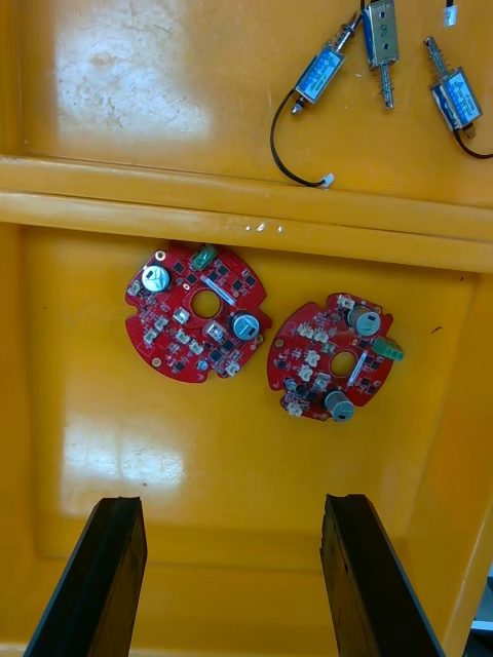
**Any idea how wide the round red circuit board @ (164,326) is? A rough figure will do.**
0.09 m

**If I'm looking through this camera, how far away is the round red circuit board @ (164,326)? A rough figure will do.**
0.26 m

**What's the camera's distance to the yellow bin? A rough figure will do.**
0.24 m

